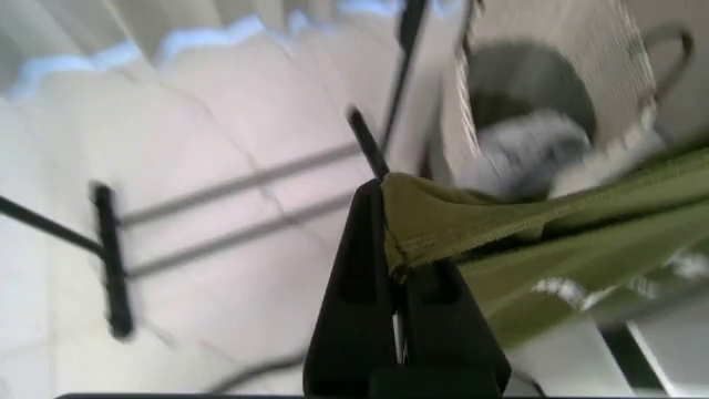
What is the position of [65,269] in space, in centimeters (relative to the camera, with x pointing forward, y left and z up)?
(86.4, 69.8, -16.9)

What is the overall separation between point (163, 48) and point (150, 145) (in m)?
0.339

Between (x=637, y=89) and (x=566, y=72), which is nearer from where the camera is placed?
(x=637, y=89)

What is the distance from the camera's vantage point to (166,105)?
1.062m

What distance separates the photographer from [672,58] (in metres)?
1.031

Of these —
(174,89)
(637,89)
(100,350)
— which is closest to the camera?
(637,89)

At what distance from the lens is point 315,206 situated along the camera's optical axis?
95.8 cm

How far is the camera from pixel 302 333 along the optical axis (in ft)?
2.718

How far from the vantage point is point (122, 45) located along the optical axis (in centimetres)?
109.6

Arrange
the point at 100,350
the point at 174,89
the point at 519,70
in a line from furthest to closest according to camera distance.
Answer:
1. the point at 174,89
2. the point at 519,70
3. the point at 100,350

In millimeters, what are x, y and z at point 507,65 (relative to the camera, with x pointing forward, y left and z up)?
(890, -389, 337)

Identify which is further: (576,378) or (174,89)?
(174,89)

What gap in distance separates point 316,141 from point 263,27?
1.579ft

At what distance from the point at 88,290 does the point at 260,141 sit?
22.24 inches

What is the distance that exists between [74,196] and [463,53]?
1005 mm

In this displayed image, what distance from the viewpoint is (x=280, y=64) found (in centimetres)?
115.2

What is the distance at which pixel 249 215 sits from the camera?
939 millimetres

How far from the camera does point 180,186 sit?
0.962m

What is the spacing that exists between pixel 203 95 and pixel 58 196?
0.470 meters

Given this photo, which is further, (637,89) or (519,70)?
(519,70)

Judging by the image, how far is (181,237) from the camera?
2.970 feet

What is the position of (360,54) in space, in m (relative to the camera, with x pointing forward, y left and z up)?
(1.191, -0.028, 0.486)

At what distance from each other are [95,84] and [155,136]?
0.928 ft
